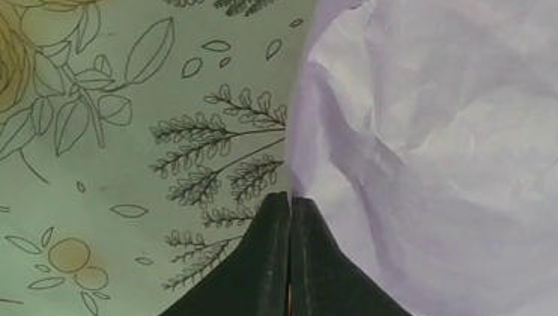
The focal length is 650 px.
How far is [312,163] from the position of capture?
0.177 metres

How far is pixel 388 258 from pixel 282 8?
81 mm

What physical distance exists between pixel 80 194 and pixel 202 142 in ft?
0.124

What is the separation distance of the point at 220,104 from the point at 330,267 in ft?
0.267

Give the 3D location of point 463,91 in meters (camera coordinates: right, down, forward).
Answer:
(0.050, -0.018, 0.171)

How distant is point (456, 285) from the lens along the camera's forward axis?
198mm

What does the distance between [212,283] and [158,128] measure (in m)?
0.087

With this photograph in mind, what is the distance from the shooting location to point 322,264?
0.332 feet

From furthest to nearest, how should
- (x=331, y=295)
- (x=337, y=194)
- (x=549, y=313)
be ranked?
(x=549, y=313), (x=337, y=194), (x=331, y=295)

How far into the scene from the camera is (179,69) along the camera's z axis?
16.7cm

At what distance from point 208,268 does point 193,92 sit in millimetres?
57

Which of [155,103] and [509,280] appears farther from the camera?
[509,280]

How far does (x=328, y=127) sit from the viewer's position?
17.3 cm

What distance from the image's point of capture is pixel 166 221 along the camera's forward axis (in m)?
0.188

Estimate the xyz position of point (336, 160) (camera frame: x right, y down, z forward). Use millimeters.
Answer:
(16, 1, 176)

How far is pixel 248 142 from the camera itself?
17.7 centimetres

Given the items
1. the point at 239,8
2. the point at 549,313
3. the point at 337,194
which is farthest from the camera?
the point at 549,313

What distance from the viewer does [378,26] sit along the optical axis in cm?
16.3

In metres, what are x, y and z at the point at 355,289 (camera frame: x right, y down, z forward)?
(0.011, 0.018, 0.092)

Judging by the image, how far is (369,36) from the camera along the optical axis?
0.164 meters

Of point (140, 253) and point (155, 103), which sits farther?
point (140, 253)

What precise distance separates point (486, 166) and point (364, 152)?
0.035 meters

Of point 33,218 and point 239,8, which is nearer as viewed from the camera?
point 239,8
